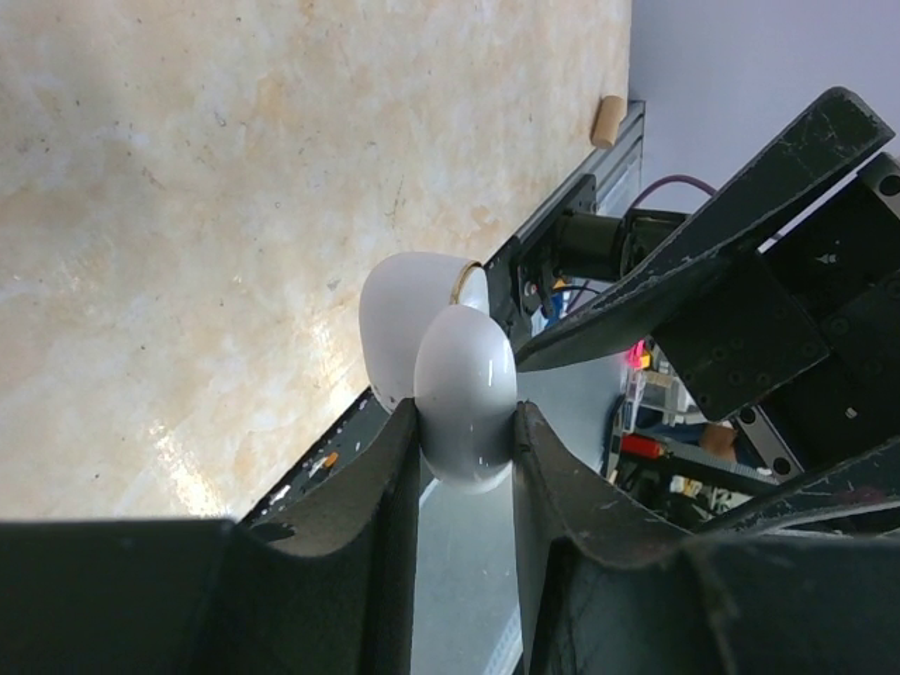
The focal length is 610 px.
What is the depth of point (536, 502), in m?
0.097
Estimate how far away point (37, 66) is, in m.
0.183
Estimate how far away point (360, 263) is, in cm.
34.6
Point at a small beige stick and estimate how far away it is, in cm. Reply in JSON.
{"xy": [611, 113], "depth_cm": 65.1}
